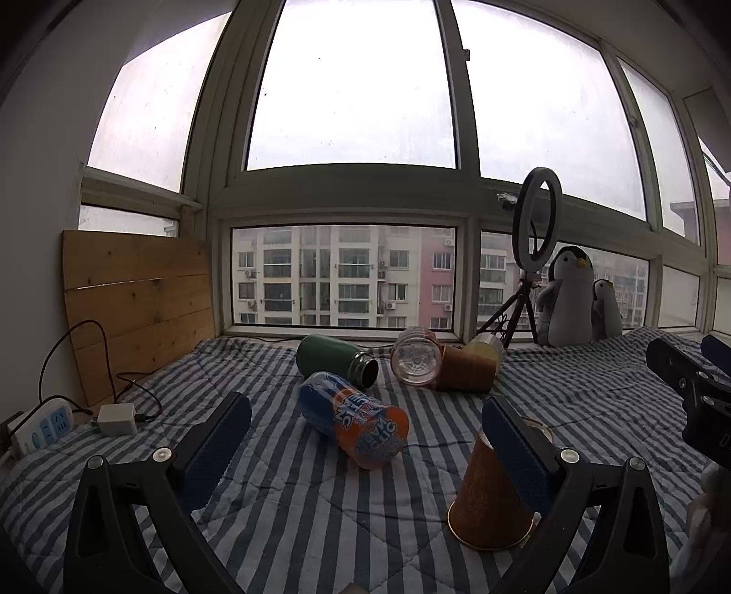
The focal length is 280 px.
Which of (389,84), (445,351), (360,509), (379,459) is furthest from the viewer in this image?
(389,84)

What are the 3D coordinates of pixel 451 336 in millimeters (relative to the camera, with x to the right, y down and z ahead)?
(228, 67, 735)

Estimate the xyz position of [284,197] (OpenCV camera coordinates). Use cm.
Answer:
(-21.1, -29.6, 66.3)

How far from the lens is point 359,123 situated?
0.649m

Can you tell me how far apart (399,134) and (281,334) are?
0.637m

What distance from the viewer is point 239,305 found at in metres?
0.773

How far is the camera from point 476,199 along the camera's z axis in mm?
653

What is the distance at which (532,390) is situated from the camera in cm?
39.0

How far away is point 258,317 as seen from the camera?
778mm

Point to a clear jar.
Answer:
(416, 361)

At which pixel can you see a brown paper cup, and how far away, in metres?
[484,507], 0.138 metres

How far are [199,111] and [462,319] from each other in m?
0.984

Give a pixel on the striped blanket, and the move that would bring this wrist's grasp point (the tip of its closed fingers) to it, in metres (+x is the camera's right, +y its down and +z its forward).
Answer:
[283, 494], offset (-0.070, 0.120, 0.064)

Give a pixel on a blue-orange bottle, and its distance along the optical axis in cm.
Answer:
(354, 425), 23.0 cm

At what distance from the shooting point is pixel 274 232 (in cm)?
73.3

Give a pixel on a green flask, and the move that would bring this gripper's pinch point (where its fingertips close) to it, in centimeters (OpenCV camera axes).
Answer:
[336,361], offset (-4.5, 4.0, 28.3)

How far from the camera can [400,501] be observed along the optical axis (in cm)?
19.4

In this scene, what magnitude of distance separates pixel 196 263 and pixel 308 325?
0.354 meters

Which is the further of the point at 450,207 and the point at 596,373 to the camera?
the point at 450,207

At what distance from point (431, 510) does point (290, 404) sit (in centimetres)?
24.0

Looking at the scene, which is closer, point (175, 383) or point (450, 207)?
point (175, 383)

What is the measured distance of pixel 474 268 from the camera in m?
0.693
